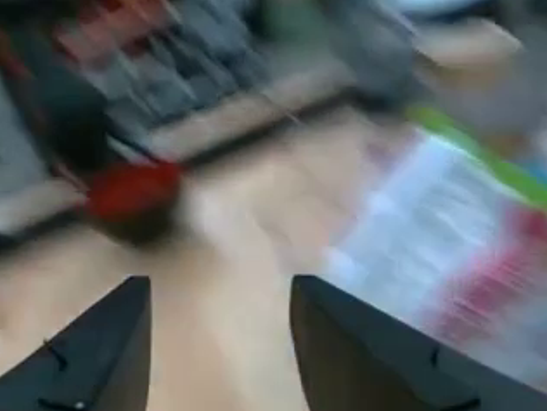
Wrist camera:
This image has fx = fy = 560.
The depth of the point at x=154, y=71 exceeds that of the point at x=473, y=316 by 194 cm.
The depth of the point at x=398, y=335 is 8 cm.
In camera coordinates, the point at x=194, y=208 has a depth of 60 cm.
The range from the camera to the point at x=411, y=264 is 29 cm.
